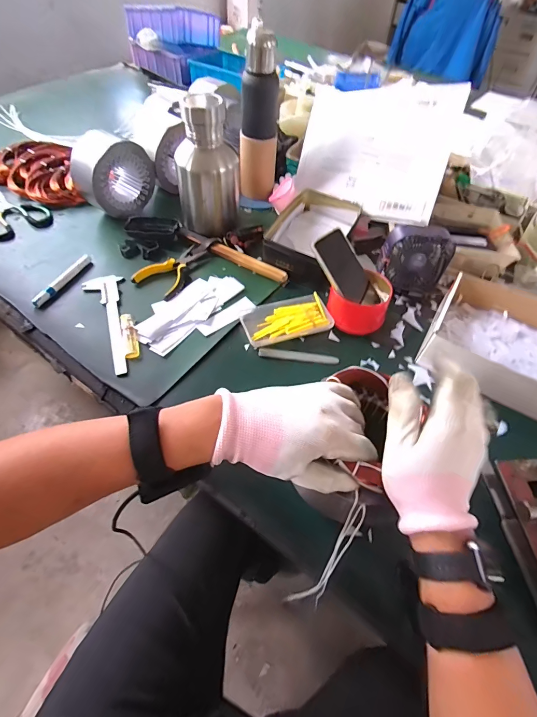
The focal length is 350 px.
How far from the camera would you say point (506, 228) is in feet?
2.42

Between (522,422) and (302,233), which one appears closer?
(522,422)

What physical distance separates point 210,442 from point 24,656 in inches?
44.57

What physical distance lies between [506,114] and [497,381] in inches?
29.23

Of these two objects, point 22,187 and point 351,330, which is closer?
point 351,330

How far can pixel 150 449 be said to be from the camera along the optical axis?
0.29 meters

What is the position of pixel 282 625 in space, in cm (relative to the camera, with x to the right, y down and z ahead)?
(3.8, 73.1, 96.9)

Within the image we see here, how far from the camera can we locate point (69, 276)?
2.151 ft

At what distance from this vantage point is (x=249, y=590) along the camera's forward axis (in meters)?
1.01

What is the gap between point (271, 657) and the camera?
0.94 meters

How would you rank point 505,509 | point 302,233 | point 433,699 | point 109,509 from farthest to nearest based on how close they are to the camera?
point 109,509
point 302,233
point 505,509
point 433,699

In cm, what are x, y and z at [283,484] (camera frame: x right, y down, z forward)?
(1.9, 16.1, 45.1)

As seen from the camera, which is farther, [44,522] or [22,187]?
[22,187]

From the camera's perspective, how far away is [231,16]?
6.681 ft

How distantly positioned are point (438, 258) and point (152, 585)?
0.72m

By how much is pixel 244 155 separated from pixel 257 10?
6.338 feet

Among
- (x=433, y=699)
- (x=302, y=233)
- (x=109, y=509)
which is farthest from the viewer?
(x=109, y=509)

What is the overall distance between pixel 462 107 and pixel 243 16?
6.867 ft

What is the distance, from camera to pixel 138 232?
0.74 metres

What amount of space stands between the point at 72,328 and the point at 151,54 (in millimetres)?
1257

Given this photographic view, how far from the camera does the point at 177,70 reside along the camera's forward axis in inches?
51.59

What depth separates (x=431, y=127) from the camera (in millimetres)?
671

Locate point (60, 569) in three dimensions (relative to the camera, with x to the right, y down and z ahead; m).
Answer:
(-0.604, 0.615, 1.030)
